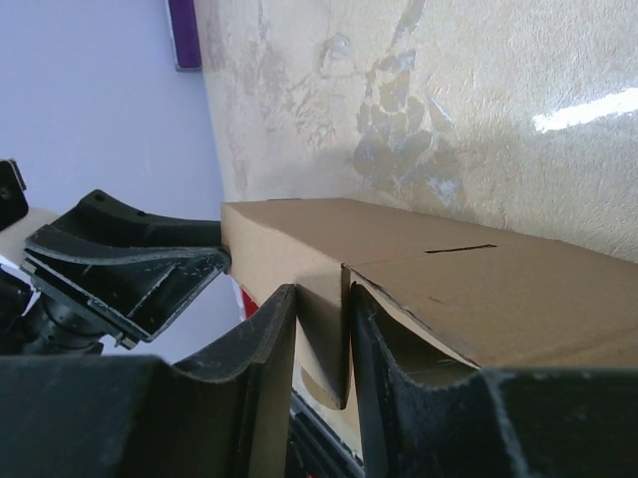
Prompt: Quick one: fingertip distance to the box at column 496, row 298? No need to be exact.
Response: 7 cm

